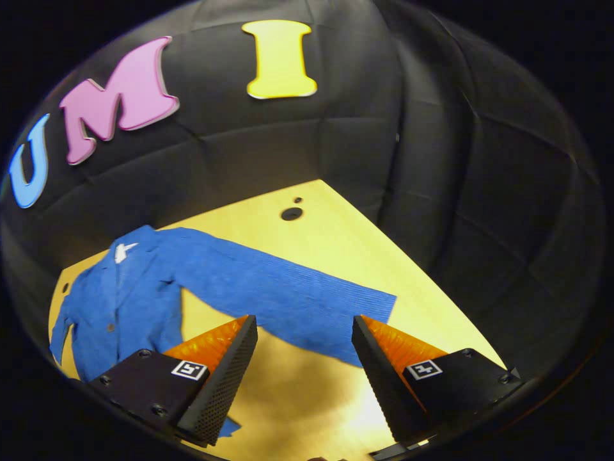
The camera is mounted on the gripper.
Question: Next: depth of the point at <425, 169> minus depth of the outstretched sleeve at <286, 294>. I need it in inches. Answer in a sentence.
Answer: The point at <425, 169> is 9.9 inches farther back.

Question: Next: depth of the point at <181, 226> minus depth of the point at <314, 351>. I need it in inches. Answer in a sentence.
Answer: The point at <181, 226> is 11.1 inches farther back.

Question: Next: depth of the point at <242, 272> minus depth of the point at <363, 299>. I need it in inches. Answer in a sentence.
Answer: The point at <242, 272> is 2.7 inches farther back.

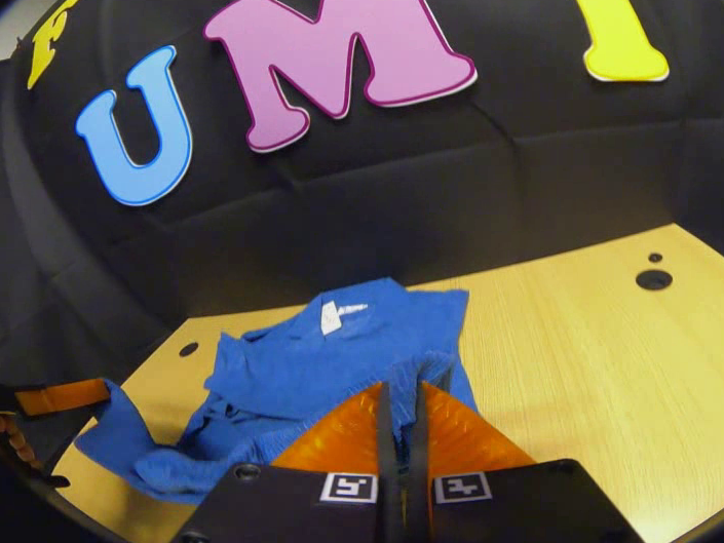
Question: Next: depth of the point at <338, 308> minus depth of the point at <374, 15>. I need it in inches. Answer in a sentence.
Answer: The point at <338, 308> is 10.2 inches farther back.

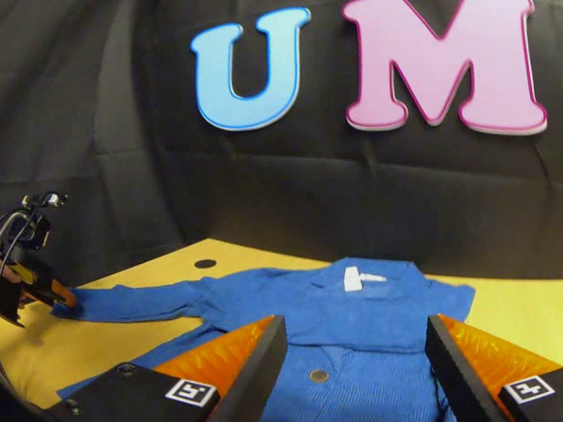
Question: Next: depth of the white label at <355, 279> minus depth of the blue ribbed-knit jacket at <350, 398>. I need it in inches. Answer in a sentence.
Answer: The white label at <355, 279> is 11.0 inches farther back.

